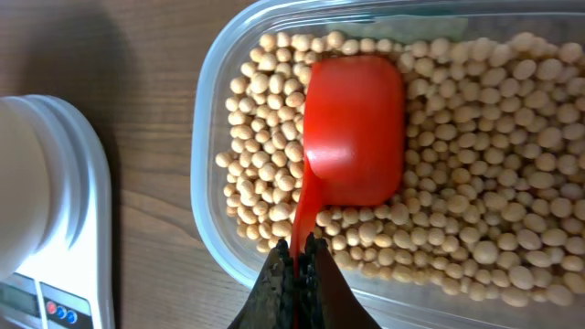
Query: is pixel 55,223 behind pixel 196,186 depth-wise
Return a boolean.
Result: True
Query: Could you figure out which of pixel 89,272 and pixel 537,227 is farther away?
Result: pixel 89,272
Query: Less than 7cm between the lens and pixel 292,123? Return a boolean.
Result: False
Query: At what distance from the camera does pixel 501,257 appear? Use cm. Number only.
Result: 10.5
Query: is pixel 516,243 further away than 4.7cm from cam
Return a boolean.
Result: True
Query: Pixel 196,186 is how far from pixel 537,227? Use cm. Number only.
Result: 12.8
